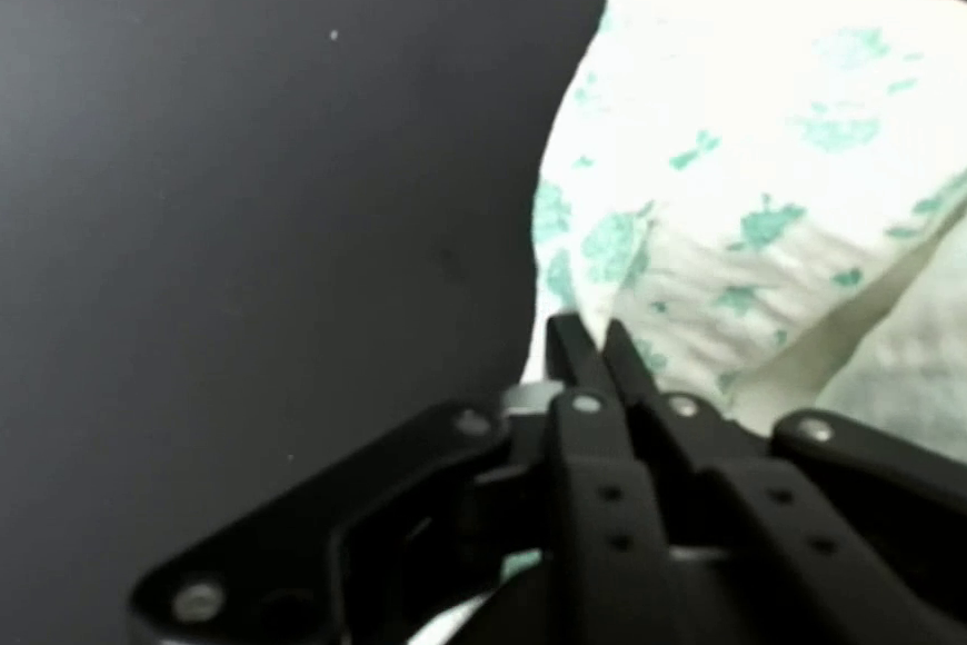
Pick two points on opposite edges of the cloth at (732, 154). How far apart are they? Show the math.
Physical size ≈ 7.4 cm
Endpoints: (569, 87), (936, 238)
Size in the image = √((936 − 569)² + (238 − 87)²) = 397 px
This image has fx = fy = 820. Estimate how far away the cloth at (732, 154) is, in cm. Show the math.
Distance = focal length × physical size / size in the image = 820 × 7.4 / 397 = 15.3 cm
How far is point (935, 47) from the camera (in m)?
0.148
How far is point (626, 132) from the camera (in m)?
0.159
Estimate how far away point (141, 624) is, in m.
0.080
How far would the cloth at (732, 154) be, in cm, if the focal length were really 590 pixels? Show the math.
Distance = focal length × physical size / size in the image = 590 × 7.4 / 397 = 11.0 cm
